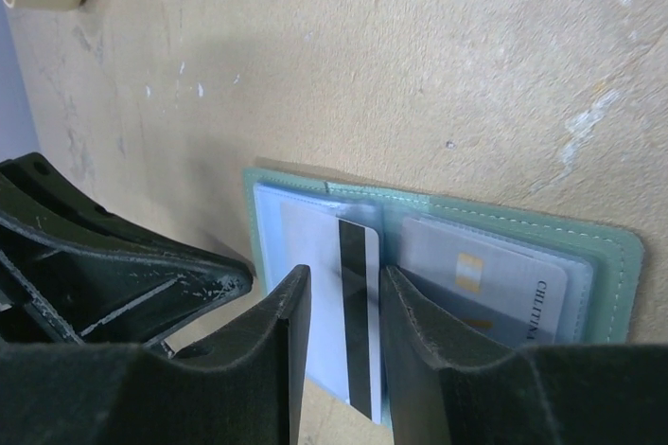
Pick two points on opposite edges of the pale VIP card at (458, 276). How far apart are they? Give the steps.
Actual size ≈ 5.2 cm
Endpoints: (400, 254), (559, 316)
Apparent size = √((559 - 400)² + (316 - 254)²) = 171 px
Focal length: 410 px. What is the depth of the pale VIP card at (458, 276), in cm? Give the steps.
Distance from the camera = focal length × actual size / apparent size = 410 × 5.2 / 171 = 12.5 cm
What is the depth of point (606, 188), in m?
0.097
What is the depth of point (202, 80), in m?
0.215
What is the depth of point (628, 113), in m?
0.090
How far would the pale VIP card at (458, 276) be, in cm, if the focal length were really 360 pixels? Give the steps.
Distance from the camera = focal length × actual size / apparent size = 360 × 5.2 / 171 = 10.9 cm
